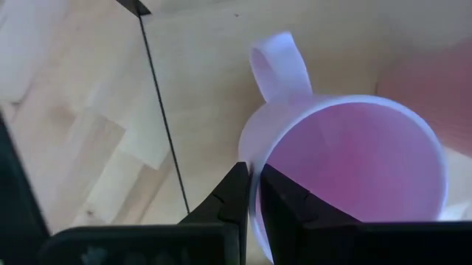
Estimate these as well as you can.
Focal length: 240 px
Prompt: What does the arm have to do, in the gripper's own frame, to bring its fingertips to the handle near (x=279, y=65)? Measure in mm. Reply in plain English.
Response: Using the gripper's own axes, the move from the fingertips to the handle near (x=279, y=65) is 13 mm right, 44 mm up and 36 mm forward.

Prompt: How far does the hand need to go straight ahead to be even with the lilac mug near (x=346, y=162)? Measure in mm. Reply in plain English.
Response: I'd say 34 mm.

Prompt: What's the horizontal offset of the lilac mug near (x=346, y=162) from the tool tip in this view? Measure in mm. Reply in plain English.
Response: 57 mm right to line up with the lilac mug near (x=346, y=162).

